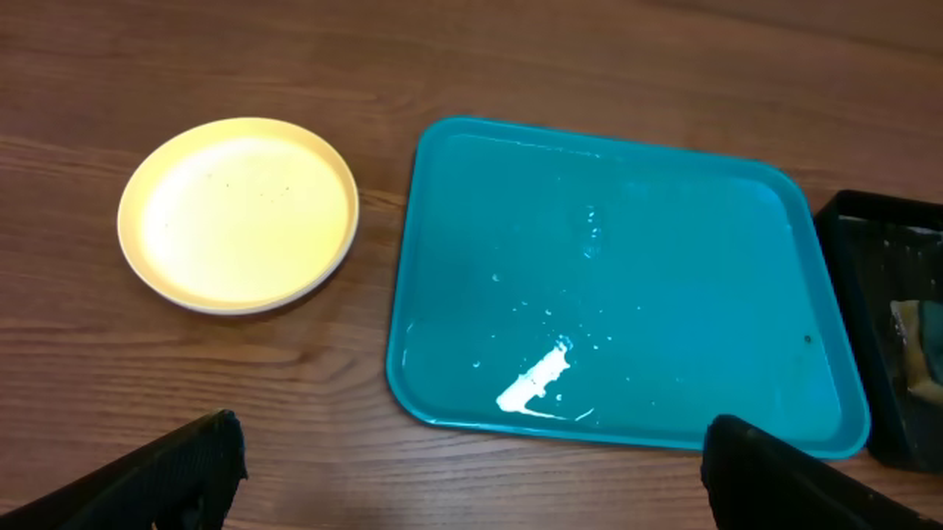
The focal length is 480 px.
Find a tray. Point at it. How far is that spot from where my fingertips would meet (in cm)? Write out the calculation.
Where the fingertips would meet: at (468, 435), depth ≈ 9.5 cm
Tray: at (616, 308), depth ≈ 43.2 cm
Ahead = object depth − fingertip depth = 43.2 − 9.5 = 33.7 cm
Right of the fingertips ≈ 13.0 cm
Down from the fingertips ≈ 0.4 cm
Total distance = √(ahead² + right² + down²) = √(33.7² + 13.0² + 0.4²) = 36.1 cm
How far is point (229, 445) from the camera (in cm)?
9.1
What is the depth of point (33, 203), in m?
0.40
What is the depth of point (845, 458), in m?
0.39
